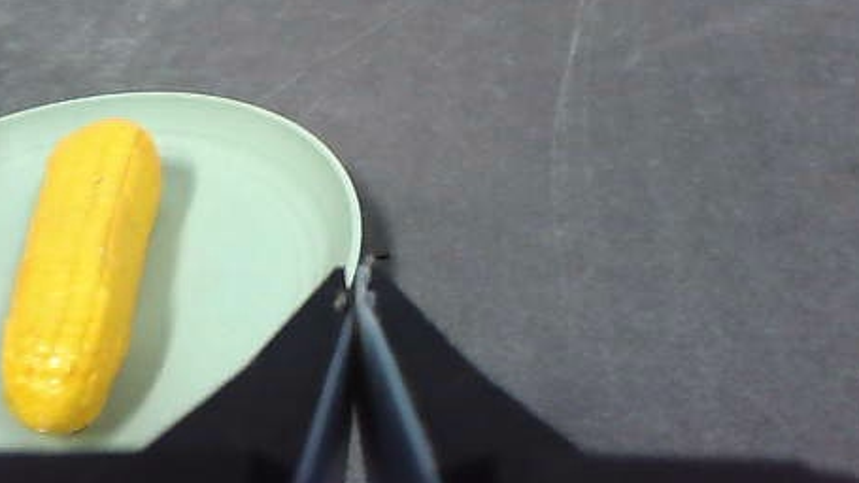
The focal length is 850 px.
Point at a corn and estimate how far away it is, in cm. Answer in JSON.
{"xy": [82, 268], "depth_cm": 26.0}
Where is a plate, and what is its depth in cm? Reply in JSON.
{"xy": [269, 204], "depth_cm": 32.9}
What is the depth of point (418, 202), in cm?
33.5
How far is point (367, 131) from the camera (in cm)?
38.0
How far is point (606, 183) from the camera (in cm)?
33.7
